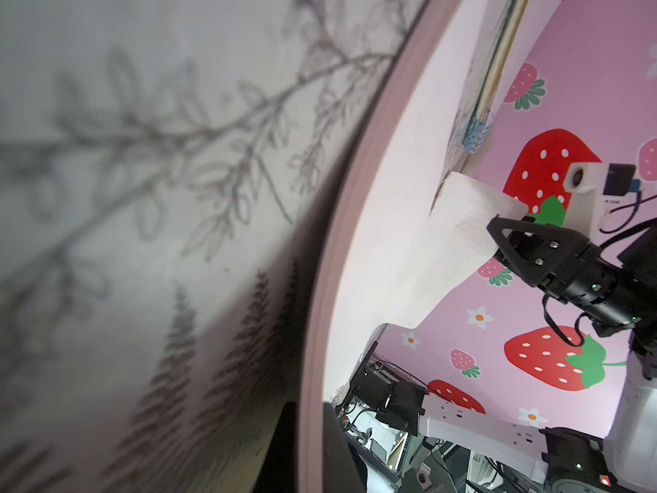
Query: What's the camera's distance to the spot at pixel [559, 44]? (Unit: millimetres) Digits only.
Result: 512
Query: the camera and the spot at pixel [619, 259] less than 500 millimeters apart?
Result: yes
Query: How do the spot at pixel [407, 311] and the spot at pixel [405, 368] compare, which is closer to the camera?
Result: spot at pixel [407, 311]
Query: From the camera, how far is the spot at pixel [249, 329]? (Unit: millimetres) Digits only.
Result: 59
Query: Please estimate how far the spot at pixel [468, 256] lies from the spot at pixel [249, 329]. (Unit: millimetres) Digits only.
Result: 313
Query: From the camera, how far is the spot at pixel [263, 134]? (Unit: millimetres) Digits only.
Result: 39
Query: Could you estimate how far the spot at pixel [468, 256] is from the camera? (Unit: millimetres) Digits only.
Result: 319
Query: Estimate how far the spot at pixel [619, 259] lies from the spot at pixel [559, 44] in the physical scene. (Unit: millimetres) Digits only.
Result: 385
